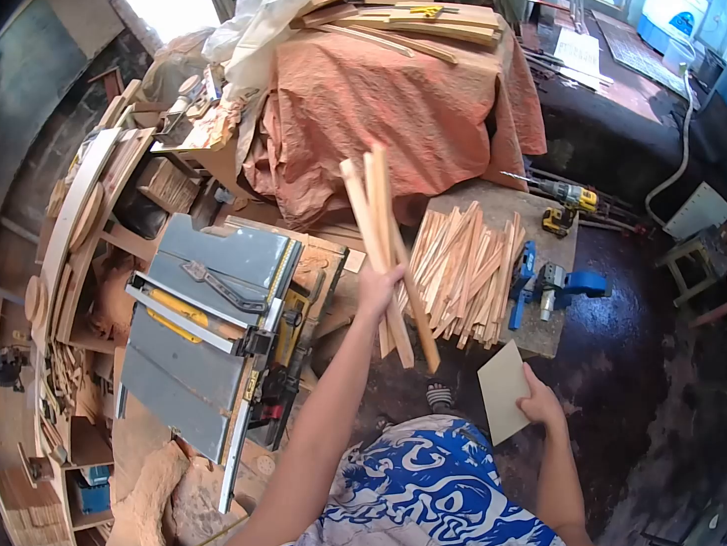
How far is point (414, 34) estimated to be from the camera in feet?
2.319

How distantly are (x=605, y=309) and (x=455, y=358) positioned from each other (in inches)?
37.91

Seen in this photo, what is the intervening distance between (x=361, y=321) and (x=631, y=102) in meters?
2.143

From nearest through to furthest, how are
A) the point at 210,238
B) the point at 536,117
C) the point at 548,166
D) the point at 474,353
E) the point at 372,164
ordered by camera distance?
the point at 372,164, the point at 210,238, the point at 536,117, the point at 474,353, the point at 548,166

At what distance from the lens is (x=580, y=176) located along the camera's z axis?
1.520 metres

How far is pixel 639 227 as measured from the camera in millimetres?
1344

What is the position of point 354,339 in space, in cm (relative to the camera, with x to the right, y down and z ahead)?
(-1.5, 10.5, 47.9)

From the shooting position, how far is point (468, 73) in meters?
0.663

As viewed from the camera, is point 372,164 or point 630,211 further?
point 630,211

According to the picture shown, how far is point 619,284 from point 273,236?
1922 mm

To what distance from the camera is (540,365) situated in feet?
4.571

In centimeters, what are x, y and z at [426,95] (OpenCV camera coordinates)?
(17.0, -52.3, 77.0)

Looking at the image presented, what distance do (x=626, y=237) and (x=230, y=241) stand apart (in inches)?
87.04

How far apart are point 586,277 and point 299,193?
117.2cm

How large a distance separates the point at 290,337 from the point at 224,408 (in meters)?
0.365

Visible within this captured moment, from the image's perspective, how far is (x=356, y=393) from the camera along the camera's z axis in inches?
17.09

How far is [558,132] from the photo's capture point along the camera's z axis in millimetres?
1375

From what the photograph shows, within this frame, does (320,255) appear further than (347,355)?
Yes

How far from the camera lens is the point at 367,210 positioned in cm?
54.0

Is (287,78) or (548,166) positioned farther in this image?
(548,166)

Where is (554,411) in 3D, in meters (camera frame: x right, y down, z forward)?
(0.342, 0.248, 0.428)

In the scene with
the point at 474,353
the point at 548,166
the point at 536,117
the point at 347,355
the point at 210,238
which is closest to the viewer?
the point at 347,355

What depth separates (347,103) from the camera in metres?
0.881
